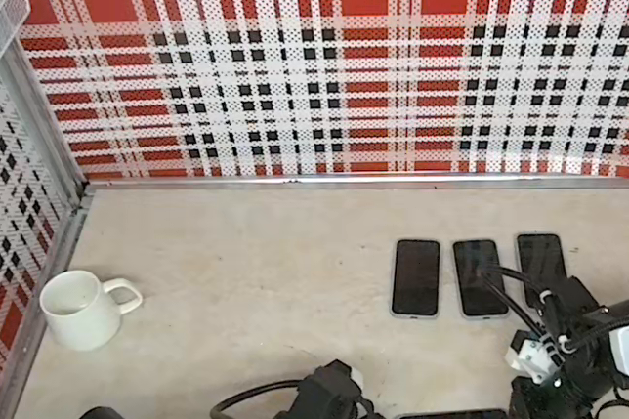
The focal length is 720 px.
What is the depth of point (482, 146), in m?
1.258
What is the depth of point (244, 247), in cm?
117.0
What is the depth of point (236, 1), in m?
1.015
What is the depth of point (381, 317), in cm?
105.6
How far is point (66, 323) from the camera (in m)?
1.003
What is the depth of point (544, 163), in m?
1.274
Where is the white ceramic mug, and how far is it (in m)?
(81, 311), 0.974 m
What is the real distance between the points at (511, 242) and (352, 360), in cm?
33.3
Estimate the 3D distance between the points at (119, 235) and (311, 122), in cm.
36.7
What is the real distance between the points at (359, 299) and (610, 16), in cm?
55.6
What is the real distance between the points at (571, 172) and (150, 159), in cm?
74.2
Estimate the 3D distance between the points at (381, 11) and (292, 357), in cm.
51.2
